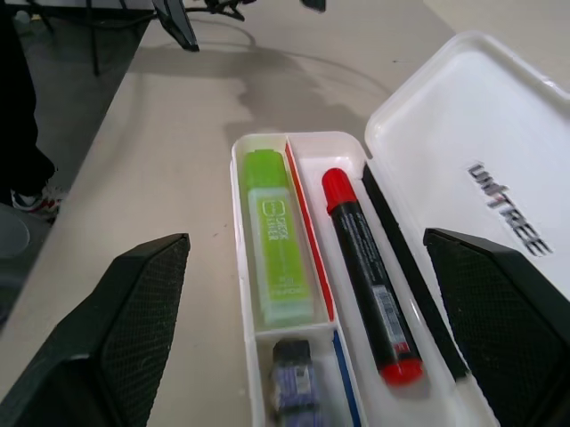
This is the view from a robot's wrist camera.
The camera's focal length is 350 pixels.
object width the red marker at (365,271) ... 18 mm
